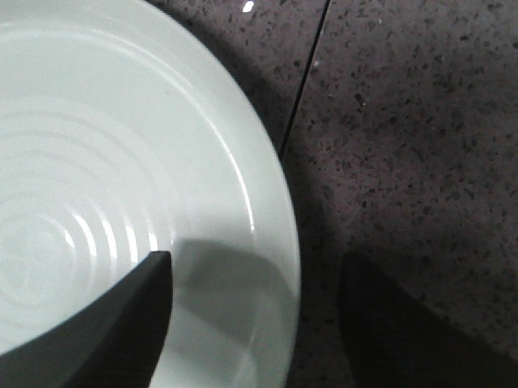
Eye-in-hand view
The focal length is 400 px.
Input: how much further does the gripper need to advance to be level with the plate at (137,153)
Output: 3.4 centimetres more.
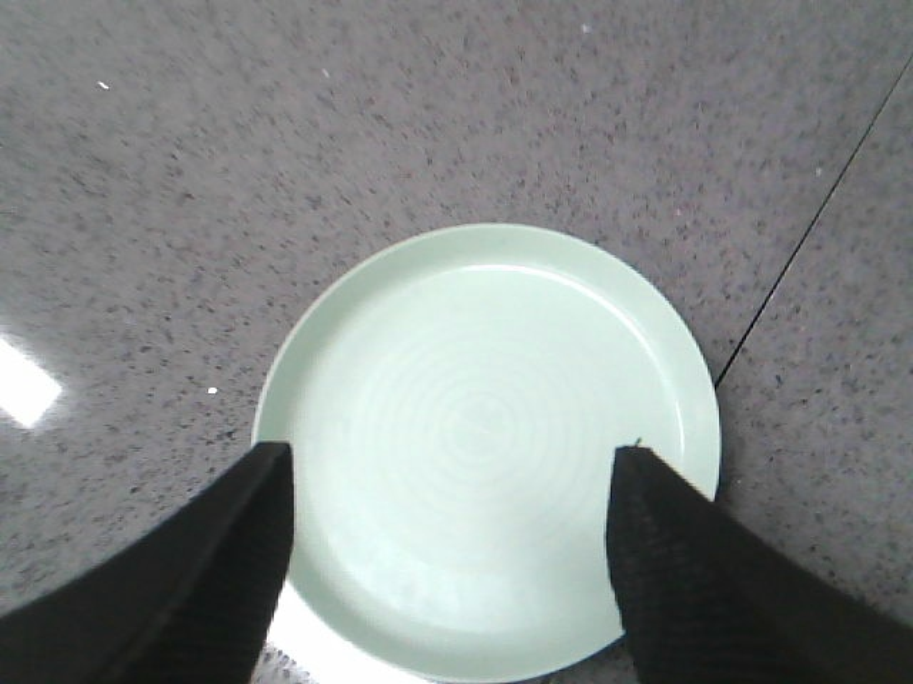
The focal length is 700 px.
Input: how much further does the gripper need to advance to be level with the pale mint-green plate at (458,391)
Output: 18.4 centimetres more.
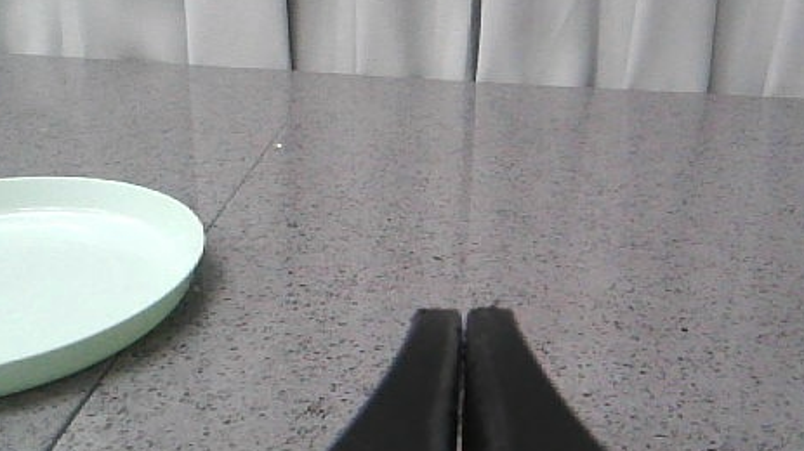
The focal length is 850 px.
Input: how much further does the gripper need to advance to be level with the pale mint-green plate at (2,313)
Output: 17.3 centimetres more.
